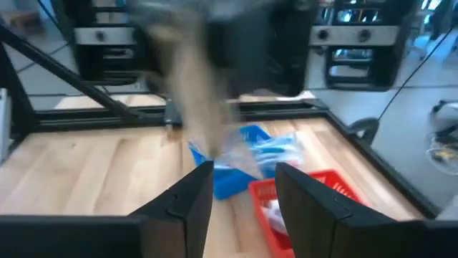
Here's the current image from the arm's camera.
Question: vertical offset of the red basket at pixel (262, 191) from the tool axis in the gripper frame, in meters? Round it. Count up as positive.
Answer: -0.16

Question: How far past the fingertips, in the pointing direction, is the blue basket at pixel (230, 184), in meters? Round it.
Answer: 0.22

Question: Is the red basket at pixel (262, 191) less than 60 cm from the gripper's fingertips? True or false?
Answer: true

